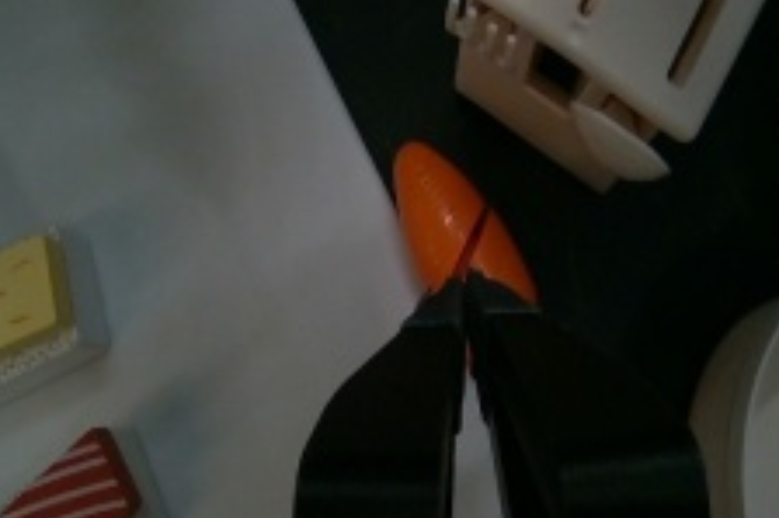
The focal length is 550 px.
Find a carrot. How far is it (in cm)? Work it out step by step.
Pixel: (457, 227)
Edges: (407, 253), (488, 212)
Span in pixels = √((488 - 407)² + (253 - 212)²) = 91 px
Physical span ≈ 3.3 cm
Distance = focal length · physical span / span in pixels = 550 · 3.3 / 91 = 19.9 cm
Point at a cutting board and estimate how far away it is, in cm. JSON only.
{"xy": [189, 88], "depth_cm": 23.7}
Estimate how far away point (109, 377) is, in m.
0.21
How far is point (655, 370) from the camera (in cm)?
22.3
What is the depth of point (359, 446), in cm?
7.6
